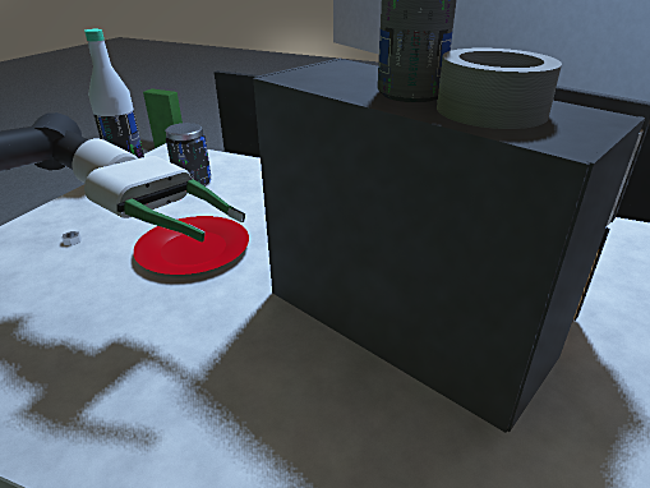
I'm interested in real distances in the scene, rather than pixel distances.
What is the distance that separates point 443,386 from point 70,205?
81.6 cm

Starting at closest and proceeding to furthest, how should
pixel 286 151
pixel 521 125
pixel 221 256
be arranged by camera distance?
pixel 521 125
pixel 286 151
pixel 221 256

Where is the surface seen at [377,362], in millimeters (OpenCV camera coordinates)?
(68, 152, 610)

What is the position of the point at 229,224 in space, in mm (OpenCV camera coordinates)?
(-174, -36, 893)

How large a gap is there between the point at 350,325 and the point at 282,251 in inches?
5.49

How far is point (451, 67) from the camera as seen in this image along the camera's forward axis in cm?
42.3

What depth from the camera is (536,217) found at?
1.291 ft

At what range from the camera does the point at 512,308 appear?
0.445 m

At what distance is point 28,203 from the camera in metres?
2.387

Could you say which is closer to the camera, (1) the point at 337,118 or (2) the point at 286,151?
(1) the point at 337,118

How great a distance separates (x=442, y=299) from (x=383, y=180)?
0.140m

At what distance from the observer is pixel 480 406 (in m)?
0.526

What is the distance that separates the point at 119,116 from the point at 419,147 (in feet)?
2.492

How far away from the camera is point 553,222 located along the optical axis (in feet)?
1.263

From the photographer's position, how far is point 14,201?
2411 millimetres

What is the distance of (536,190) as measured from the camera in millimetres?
385

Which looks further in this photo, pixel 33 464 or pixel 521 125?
pixel 33 464

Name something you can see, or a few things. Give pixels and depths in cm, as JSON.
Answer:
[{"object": "plate", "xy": [188, 252], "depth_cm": 83.0}, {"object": "jar", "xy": [189, 150], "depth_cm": 100.3}, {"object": "bottle", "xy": [111, 100], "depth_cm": 97.6}]
